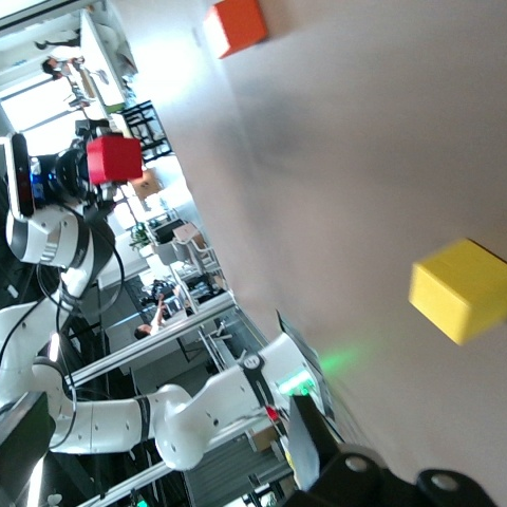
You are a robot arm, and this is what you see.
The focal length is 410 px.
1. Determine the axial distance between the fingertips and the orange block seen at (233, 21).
317 millimetres
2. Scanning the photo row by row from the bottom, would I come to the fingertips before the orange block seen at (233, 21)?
yes
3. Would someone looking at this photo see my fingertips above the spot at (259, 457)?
yes
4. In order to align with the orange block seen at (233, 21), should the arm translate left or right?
right
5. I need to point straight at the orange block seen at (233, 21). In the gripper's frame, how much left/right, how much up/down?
right 51 millimetres, then up 282 millimetres
